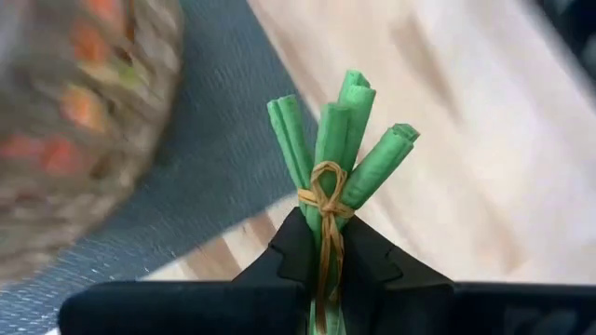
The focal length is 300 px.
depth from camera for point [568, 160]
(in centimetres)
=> About 30.6 centimetres.
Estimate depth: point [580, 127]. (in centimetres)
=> About 30.9 centimetres.
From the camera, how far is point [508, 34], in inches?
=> About 12.1 inches.
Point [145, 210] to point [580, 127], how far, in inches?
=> About 17.0 inches.
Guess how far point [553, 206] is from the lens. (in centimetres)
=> About 30.1 centimetres.
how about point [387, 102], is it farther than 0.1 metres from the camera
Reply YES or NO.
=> YES.
